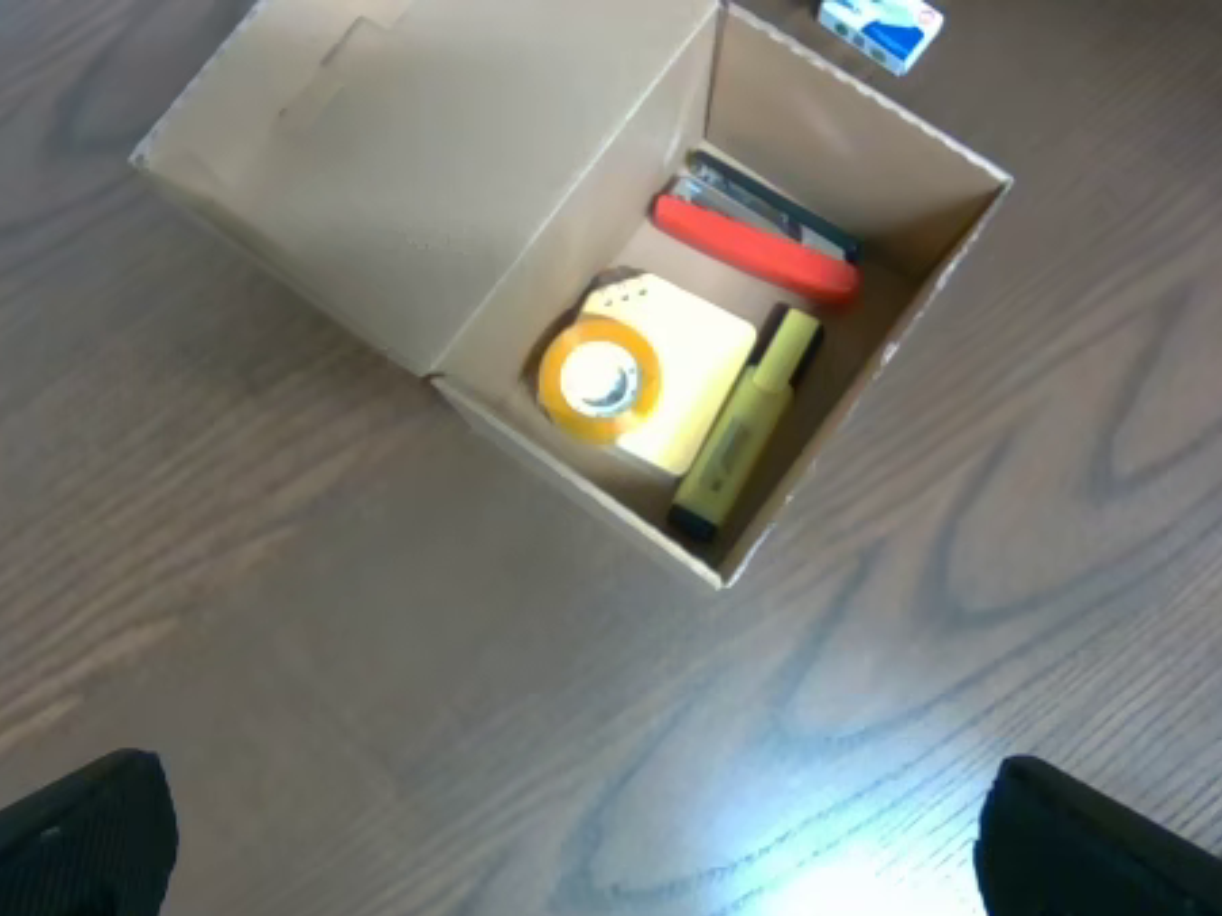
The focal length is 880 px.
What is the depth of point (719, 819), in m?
0.397
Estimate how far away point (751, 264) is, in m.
0.419
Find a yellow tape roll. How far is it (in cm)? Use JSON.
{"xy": [600, 378], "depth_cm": 40.2}
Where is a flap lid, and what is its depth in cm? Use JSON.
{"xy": [388, 126], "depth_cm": 35.5}
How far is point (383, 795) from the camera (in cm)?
40.9
